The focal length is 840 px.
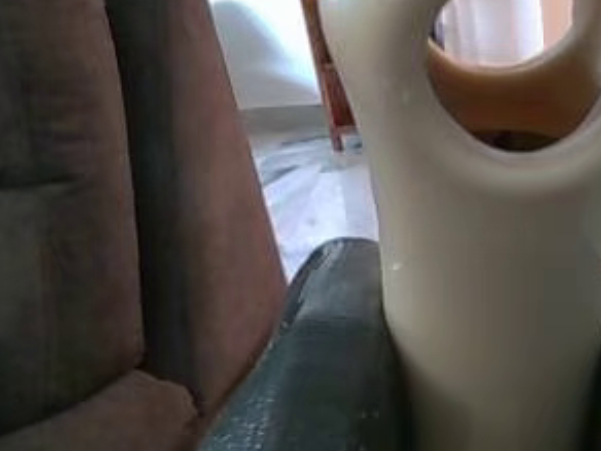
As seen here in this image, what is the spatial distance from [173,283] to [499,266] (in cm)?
75.0

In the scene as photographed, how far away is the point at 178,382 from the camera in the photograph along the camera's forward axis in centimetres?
78.4

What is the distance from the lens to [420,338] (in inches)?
2.72

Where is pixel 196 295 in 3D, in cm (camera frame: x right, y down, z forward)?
(-9.5, 6.7, 80.8)

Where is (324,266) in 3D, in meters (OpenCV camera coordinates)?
(0.003, 0.004, 0.087)

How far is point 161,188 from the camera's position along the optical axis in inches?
31.43

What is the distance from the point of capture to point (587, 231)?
61mm

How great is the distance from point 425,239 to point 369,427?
0.015m

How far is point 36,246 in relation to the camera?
69.2 centimetres

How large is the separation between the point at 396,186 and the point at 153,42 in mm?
766

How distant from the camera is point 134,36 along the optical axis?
0.792 meters

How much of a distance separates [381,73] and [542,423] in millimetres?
34

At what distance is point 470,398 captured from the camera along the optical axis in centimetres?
7.0

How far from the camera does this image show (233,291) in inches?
33.04

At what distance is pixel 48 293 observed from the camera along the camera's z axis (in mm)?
698

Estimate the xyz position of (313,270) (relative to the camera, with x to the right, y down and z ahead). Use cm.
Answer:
(0.2, 0.5, 8.8)
